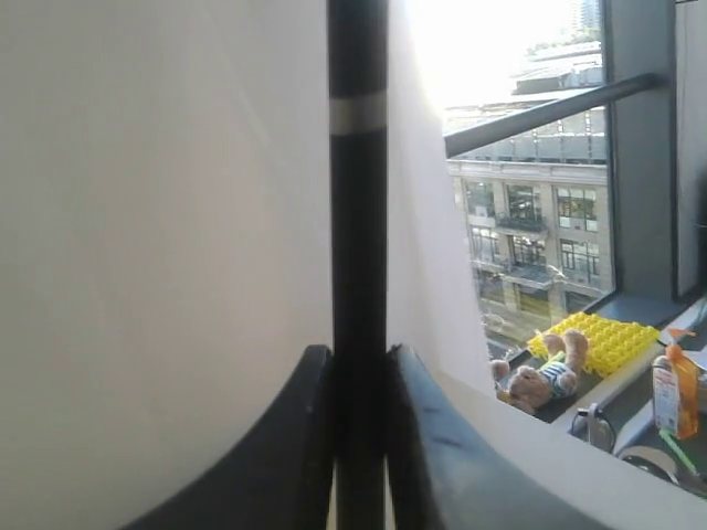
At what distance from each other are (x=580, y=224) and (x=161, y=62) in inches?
85.10

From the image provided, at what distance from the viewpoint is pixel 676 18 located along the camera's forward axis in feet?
5.884

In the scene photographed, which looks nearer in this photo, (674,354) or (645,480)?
(645,480)

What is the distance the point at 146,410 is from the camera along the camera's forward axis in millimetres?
537

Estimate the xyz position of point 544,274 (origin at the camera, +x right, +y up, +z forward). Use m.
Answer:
(0.877, -0.157, 2.504)

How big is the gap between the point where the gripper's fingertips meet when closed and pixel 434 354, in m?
0.652

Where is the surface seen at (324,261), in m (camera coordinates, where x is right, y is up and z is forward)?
(-0.033, -0.024, 0.629)

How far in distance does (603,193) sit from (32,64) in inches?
85.90

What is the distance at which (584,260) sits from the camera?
93.11 inches

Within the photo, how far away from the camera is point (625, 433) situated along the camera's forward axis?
1.505m

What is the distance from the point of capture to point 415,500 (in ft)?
0.243

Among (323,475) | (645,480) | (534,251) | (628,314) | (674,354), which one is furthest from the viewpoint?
(534,251)

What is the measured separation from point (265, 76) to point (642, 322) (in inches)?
73.32

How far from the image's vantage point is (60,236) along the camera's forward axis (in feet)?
1.556

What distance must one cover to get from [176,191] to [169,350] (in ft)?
0.519

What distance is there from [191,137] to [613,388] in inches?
60.06

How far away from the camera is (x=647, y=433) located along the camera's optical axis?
1.493 m

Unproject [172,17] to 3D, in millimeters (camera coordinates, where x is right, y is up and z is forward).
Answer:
(-166, 205, 504)

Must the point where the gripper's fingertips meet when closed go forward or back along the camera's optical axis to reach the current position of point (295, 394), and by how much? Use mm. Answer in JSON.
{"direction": "back", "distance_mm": 27}

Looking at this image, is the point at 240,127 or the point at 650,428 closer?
the point at 240,127

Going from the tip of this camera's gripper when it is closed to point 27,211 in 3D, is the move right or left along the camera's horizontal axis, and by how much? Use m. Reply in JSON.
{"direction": "left", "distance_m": 0.273}

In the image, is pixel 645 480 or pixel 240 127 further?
pixel 240 127

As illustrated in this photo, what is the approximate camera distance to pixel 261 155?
568 mm

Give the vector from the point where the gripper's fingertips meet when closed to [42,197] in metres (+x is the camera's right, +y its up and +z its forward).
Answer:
(-0.263, 0.068, 0.343)

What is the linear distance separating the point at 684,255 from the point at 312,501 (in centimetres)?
233.6

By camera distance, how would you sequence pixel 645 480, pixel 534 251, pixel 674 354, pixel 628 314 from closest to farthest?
pixel 645 480
pixel 674 354
pixel 628 314
pixel 534 251

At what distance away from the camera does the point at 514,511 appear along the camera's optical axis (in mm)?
62
